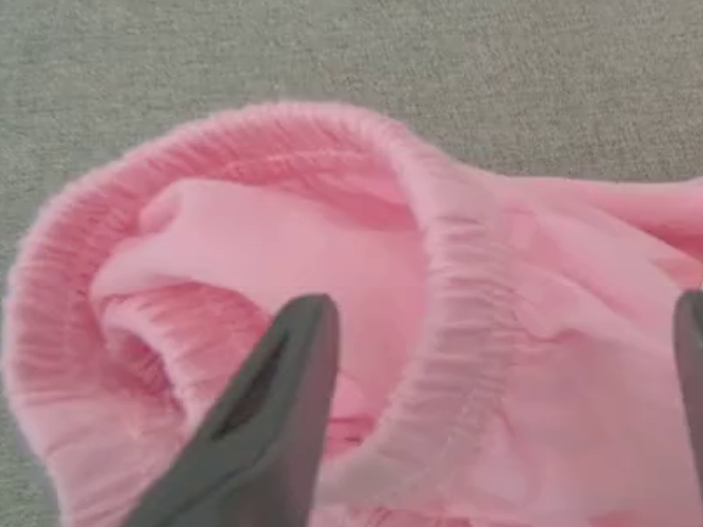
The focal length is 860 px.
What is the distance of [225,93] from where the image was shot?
230mm

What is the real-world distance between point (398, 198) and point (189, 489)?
67 mm

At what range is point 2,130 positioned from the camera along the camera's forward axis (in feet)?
0.749

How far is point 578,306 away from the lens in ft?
0.412

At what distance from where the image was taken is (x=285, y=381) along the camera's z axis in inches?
3.58

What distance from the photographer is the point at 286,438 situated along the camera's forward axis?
0.282 feet

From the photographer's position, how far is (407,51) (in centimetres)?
23.7

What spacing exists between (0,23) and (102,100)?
4.3 centimetres

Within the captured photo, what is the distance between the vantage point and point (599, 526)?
0.127m

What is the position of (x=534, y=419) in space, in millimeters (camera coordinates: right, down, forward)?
(27, 23, 125)

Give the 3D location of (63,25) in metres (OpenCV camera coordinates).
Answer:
(-0.076, -0.064, 0.247)

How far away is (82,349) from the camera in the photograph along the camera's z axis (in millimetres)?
147

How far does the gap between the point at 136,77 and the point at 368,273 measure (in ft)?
0.417

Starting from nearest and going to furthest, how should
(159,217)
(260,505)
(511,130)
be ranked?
1. (260,505)
2. (159,217)
3. (511,130)

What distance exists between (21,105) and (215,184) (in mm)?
113

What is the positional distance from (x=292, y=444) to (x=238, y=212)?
0.193 feet

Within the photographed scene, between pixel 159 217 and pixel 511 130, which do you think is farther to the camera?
pixel 511 130

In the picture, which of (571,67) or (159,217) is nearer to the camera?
(159,217)

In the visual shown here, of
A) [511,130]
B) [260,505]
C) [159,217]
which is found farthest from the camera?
[511,130]

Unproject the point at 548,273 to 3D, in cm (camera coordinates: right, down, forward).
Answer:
(3.0, 0.2, 12.8)

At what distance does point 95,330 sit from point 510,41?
14.3 centimetres

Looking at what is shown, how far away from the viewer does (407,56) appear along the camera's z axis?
236 millimetres
